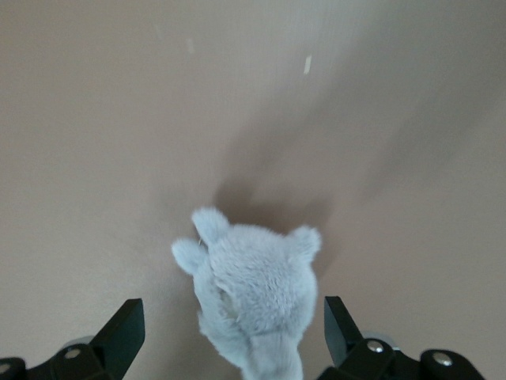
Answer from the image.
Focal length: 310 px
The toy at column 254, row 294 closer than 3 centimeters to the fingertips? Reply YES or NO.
YES
